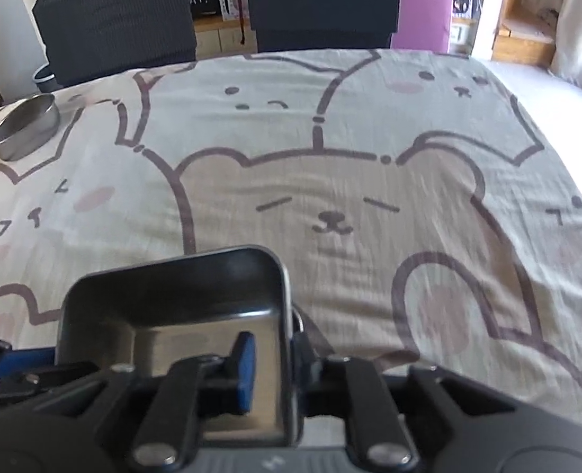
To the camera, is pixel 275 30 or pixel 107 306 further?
pixel 275 30

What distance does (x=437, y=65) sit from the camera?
1.773ft

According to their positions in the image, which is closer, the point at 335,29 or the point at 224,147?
the point at 224,147

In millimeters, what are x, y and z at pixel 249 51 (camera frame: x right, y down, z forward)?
(-215, -1013, 1977)

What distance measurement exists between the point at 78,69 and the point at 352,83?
2.468 feet

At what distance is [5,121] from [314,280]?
49.7 cm

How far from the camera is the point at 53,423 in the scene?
0.188ft

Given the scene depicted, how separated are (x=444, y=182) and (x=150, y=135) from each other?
34.8 cm

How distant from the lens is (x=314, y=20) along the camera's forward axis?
0.92 m

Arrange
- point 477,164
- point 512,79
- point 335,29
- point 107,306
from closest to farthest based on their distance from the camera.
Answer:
point 107,306 → point 477,164 → point 335,29 → point 512,79

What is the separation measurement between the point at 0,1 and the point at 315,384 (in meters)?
2.44

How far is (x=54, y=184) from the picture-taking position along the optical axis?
1.363ft

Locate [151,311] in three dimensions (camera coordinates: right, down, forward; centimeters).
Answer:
(-7.0, 3.8, 18.8)

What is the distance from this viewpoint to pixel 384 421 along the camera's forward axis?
2.57 inches

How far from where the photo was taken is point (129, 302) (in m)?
0.19

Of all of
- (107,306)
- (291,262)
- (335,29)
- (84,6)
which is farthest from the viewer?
(335,29)

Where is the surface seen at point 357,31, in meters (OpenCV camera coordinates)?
(0.182, -0.544, 0.938)

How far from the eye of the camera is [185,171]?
0.41 meters

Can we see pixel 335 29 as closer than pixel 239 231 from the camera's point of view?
No

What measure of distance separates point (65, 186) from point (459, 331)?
442 mm

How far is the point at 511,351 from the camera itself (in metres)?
0.28

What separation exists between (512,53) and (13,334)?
8.963 feet

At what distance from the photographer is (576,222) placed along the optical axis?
0.35 metres
